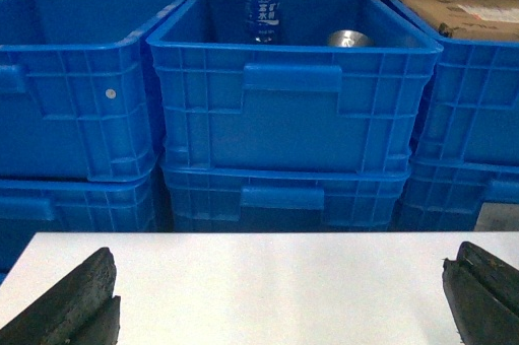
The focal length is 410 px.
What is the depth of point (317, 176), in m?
0.50
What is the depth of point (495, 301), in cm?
8.6
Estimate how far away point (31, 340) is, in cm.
6.8
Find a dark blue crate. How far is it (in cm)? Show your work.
Position in the image: (296, 105)
Edges: (160, 79), (428, 79)
Size in the image = 428 - 160 = 268 px
Actual size ≈ 29.0 cm
Distance = focal length · actual size / size in the image = 410 · 29.0 / 268 = 44.4 cm
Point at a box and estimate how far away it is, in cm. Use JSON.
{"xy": [465, 13], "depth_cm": 61.5}
